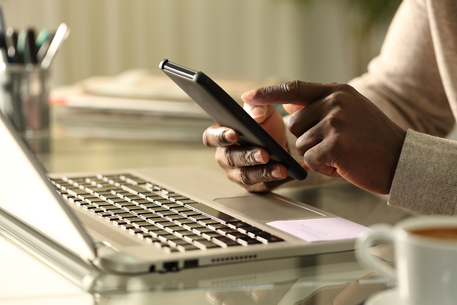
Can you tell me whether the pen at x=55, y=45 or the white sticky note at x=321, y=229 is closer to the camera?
The white sticky note is closest.

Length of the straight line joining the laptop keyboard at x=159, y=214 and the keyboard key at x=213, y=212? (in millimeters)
About 46 mm, straight-line.

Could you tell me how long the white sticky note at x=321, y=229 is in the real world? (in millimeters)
I'd say 83 mm.

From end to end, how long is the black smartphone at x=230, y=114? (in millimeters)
That's around 162 mm.

